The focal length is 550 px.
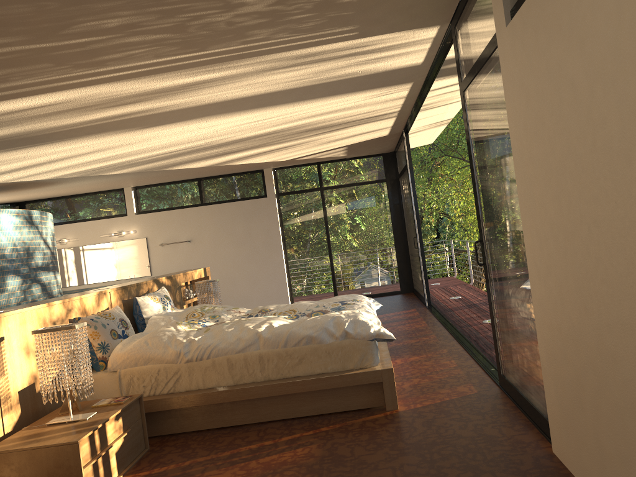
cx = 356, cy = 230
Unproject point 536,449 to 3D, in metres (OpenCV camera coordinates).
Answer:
(0.87, 1.06, 2.65)

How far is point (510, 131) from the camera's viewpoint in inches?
103

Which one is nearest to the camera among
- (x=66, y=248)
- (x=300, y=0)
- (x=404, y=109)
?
(x=300, y=0)

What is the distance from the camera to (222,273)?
953cm

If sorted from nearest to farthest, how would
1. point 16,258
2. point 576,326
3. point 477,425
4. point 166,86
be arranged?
point 576,326 → point 477,425 → point 166,86 → point 16,258

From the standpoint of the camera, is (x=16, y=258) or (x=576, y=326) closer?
(x=576, y=326)

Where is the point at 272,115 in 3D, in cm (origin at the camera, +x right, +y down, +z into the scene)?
(-73, -99, 477)

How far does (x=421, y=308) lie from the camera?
759 centimetres

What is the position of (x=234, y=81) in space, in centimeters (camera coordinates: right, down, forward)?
(-80, -98, 361)

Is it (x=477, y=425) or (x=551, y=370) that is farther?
(x=477, y=425)

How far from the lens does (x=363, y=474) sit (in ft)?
8.63

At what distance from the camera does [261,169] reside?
9.47 m

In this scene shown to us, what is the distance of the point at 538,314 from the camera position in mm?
2542

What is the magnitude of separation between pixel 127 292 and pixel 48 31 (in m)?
2.77

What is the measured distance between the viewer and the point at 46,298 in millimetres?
4835

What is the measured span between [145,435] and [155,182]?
6.50 metres

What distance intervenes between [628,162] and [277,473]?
7.26ft

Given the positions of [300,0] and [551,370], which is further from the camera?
[300,0]

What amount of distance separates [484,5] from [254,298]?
7.46 m

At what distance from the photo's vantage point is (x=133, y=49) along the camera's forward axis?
8.90 feet

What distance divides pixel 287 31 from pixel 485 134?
4.16 ft

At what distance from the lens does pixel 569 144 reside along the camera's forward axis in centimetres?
193

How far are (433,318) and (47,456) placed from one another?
4720 millimetres
